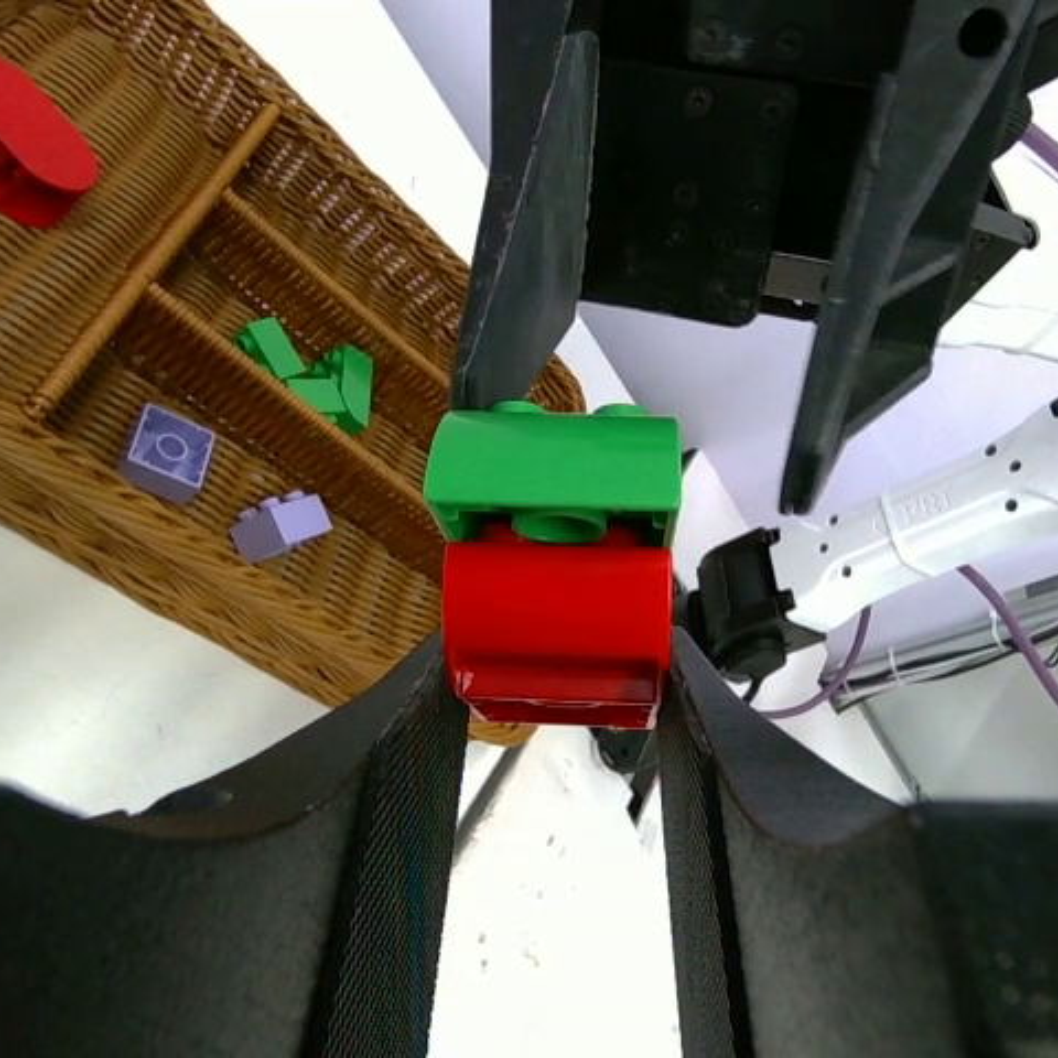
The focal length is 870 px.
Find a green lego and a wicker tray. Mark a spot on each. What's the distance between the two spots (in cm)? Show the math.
Green lego: at (563, 474), depth ≈ 11.0 cm
Wicker tray: at (230, 214), depth ≈ 42.8 cm
Gap in the image plane ≈ 23.5 cm
Depth gap = 42.8 − 11.0 = 31.8 cm
Total distance = √(gap in the image plane² + depth gap²) = √(23.5² + 31.8²) = 39.5 cm
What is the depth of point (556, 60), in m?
0.14
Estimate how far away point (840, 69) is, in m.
0.16
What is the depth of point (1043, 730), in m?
0.95
